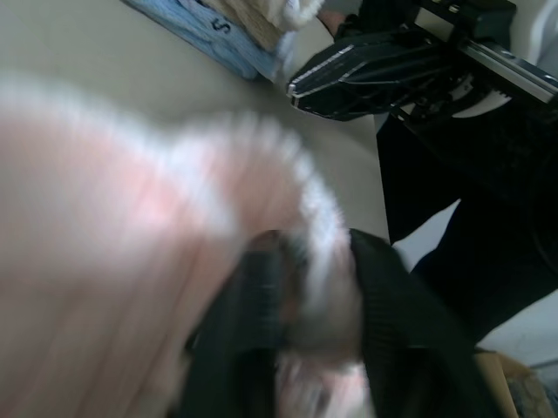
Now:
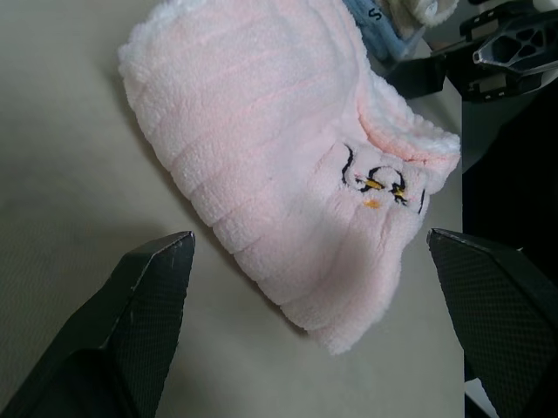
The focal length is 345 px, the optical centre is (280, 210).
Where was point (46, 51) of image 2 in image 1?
out of view
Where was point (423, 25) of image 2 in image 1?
[286, 32]
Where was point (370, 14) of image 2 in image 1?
[216, 26]
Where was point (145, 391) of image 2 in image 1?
on the gripper
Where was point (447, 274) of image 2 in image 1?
on the gripper
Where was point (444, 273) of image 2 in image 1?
on the gripper
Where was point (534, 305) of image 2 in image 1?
on the gripper
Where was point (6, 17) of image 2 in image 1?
out of view
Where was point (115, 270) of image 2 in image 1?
on the gripper
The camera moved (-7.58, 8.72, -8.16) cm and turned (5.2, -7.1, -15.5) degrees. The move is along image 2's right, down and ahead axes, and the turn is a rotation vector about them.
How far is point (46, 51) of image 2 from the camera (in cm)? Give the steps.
Match in image 1: out of view, so can't triangulate
Depth by eye ≈ 11.6 cm
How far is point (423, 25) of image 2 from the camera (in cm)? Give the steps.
Match in image 1: (286, 32)
Lens distortion: small
With the camera's turn undone = (286, 32) rotated by (-5.2, 7.1, 15.5) degrees = (370, 80)
Disparity in y = 80 − 25 = 55 px
Pixels from centre = 80 − 210 = -130 px
Depth = (focal length × move down − pixels from centre × move ahead) ÷ disparity = (345 × 8.72 − (-130) × (-8.16)) ÷ 55 = (3008.4 − 1060.8) ÷ 55 = 1947.6 ÷ 55 = 35.4 cm
